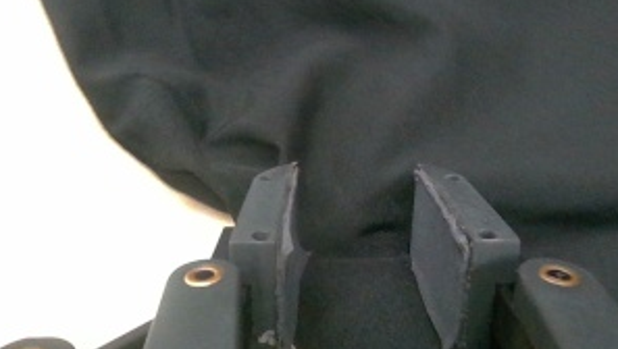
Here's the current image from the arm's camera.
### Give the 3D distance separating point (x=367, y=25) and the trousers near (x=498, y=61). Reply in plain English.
Going straight from point (x=367, y=25) to the trousers near (x=498, y=61) covers 4.4 centimeters.

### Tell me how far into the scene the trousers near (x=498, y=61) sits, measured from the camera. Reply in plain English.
From the lens, the trousers near (x=498, y=61) is about 14.4 centimeters away.

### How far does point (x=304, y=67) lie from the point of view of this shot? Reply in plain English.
Looking through the camera, point (x=304, y=67) is about 13.9 centimeters away.

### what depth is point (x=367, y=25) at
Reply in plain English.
Looking through the camera, point (x=367, y=25) is about 15.0 centimeters away.

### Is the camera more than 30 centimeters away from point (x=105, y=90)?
No

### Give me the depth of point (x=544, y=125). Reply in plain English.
The camera is separated from point (x=544, y=125) by 13.4 centimeters.

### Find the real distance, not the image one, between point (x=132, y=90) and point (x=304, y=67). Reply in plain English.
The distance of point (x=132, y=90) from point (x=304, y=67) is about 5.2 centimeters.

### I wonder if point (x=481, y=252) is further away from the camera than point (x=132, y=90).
No

